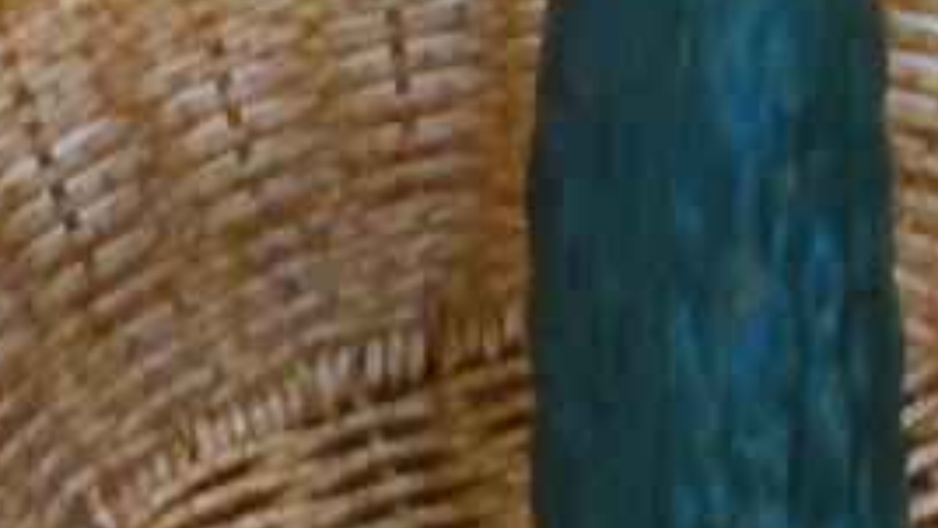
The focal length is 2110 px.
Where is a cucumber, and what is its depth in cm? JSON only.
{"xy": [719, 435], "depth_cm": 16.1}
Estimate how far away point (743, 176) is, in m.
0.16
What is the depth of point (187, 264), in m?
0.27
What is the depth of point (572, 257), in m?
0.17
